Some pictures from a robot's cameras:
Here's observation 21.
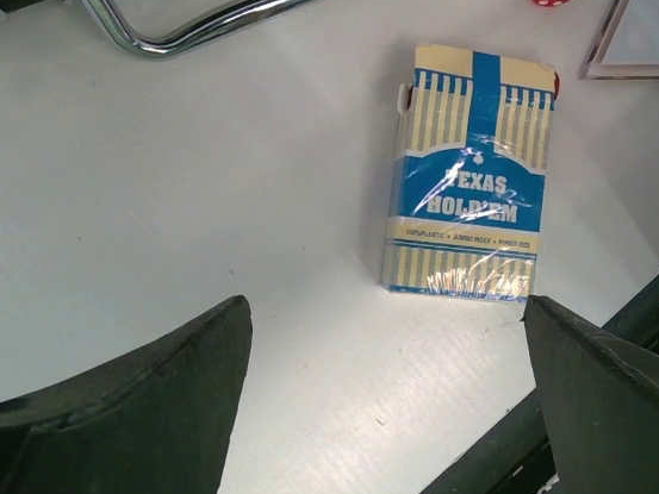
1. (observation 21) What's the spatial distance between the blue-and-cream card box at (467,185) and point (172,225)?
Straight-line distance, the blue-and-cream card box at (467,185) to point (172,225): 12.7cm.
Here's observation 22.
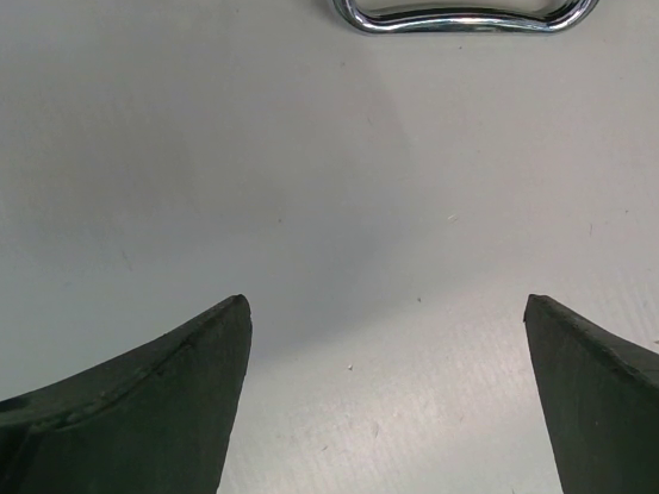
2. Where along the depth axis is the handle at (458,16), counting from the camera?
The distance between the lens and the handle at (458,16) is 20.0cm.
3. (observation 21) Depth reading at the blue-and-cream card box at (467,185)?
The z-distance from the camera to the blue-and-cream card box at (467,185) is 21.4cm.
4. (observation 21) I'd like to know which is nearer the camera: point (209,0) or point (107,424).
Of point (209,0) and point (107,424), the shallower in depth is point (107,424).
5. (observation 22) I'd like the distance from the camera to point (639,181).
The distance from the camera to point (639,181) is 21.6cm.
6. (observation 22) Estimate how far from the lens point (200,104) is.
Point (200,104) lies at roughly 19.0cm from the camera.
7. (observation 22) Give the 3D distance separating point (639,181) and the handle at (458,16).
A string stretched from point (639,181) to the handle at (458,16) would measure 11.0cm.
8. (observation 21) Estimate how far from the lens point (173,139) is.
From where the picture was taken, point (173,139) is about 22.6cm away.
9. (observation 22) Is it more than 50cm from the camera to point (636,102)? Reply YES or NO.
NO.
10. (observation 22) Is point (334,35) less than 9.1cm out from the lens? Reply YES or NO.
NO.
